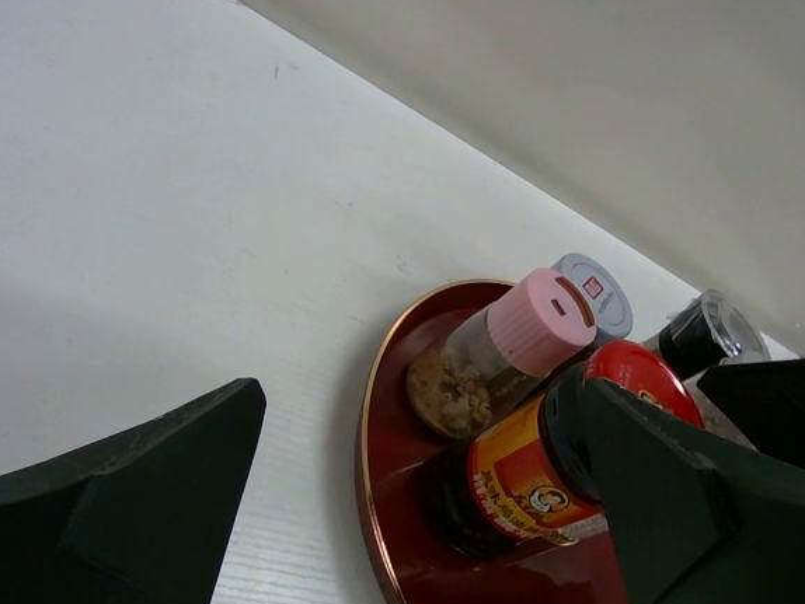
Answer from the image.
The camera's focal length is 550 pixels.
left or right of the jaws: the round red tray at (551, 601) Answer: Right.
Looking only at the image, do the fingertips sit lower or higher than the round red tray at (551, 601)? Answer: Higher.
